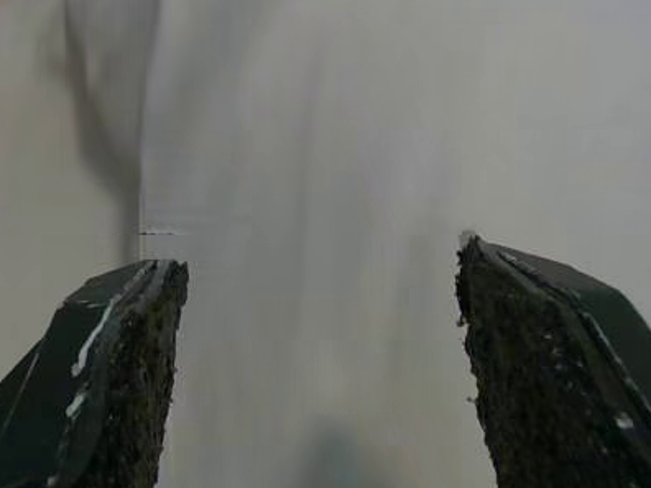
From the camera, how far is the spot at pixel (x=349, y=391), in inches? Use a full sentence. The spot at pixel (x=349, y=391) appears at a camera distance of 5.8 inches.
If you stretched a string from the spot at pixel (x=327, y=378) straight to the spot at pixel (x=133, y=370), how long would it be, in inches? Use a full sentence. Taking depth into account, the spot at pixel (x=327, y=378) and the spot at pixel (x=133, y=370) are 3.1 inches apart.
From where this photo was taken, how far away is the spot at pixel (x=133, y=370), in inches? Use a full sentence. The picture puts the spot at pixel (x=133, y=370) at a depth of 3.1 inches.
Give me the range from the camera to the spot at pixel (x=600, y=469). Report lengths in inches. Use a full sentence. From the viewpoint of this photo, the spot at pixel (x=600, y=469) is 2.8 inches away.
Give me the direct distance from the spot at pixel (x=281, y=452) to the spot at pixel (x=125, y=395). Report lengths in inches. Use a full sentence. Going straight from the spot at pixel (x=281, y=452) to the spot at pixel (x=125, y=395) covers 3.1 inches.
